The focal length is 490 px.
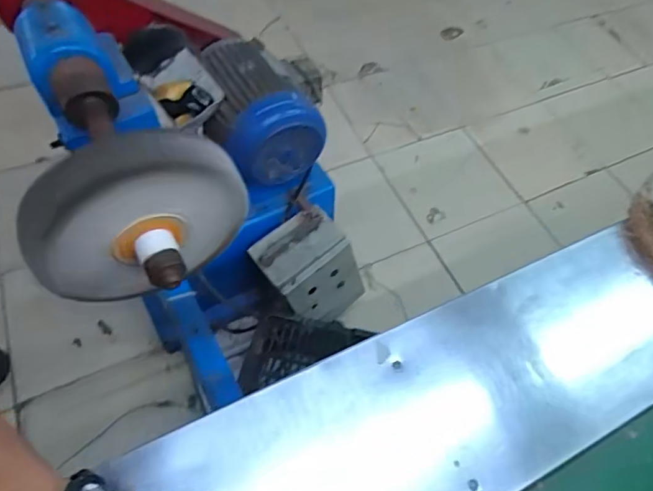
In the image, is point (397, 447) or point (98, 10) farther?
point (98, 10)

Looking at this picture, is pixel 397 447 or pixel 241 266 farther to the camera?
pixel 241 266

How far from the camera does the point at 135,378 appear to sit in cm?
136.2

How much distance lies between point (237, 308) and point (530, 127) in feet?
4.18

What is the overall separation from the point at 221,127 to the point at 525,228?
106.4 centimetres

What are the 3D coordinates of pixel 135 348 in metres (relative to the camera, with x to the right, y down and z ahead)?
(-0.506, 0.272, 1.397)

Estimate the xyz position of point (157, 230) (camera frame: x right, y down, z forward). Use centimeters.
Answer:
(-20.1, -1.9, 61.6)

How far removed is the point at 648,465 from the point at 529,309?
22.3cm

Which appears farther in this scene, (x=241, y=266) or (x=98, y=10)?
(x=241, y=266)

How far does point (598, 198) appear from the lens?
1625 mm

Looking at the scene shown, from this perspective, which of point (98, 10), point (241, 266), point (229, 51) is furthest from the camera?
point (241, 266)

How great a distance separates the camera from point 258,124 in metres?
0.96

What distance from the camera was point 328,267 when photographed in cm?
117.5

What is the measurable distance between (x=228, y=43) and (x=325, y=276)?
1.844ft

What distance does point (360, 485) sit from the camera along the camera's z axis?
0.57 m

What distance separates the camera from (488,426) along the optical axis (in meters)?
0.57

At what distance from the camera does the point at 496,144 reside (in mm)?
1786

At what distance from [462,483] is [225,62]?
0.87 meters

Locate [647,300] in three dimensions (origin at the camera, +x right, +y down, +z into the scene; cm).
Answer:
(45.4, 7.8, 66.7)

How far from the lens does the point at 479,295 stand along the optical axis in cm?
66.3

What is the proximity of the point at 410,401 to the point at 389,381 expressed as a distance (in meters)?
0.03

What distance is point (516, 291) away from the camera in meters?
0.67

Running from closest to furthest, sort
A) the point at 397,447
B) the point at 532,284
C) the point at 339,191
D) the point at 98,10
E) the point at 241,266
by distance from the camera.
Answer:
the point at 397,447 < the point at 532,284 < the point at 98,10 < the point at 241,266 < the point at 339,191
